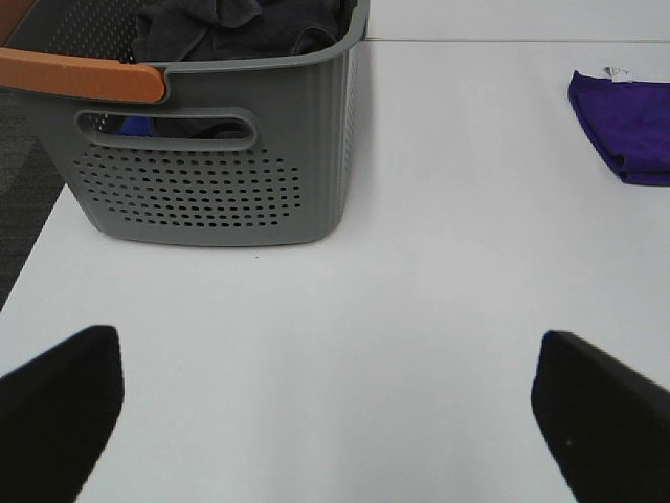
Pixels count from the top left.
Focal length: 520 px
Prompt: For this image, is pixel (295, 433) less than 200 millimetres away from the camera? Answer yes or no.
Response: no

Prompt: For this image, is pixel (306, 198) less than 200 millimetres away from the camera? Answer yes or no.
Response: no

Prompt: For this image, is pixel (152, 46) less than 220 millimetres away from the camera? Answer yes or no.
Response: no

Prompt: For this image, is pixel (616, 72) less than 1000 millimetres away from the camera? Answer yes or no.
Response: yes

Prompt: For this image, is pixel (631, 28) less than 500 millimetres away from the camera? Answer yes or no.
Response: no

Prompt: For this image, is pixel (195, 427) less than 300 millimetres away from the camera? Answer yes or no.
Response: no

